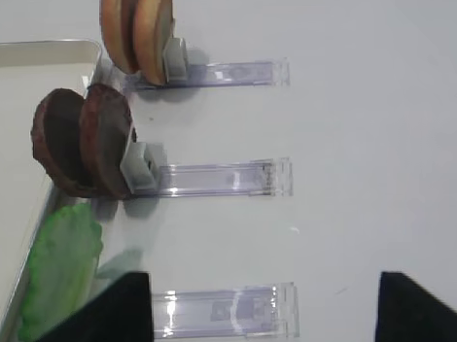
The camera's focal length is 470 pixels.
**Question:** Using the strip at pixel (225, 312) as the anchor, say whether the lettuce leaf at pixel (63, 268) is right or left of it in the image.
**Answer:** left

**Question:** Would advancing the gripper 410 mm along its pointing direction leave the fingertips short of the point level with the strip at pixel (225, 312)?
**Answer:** no

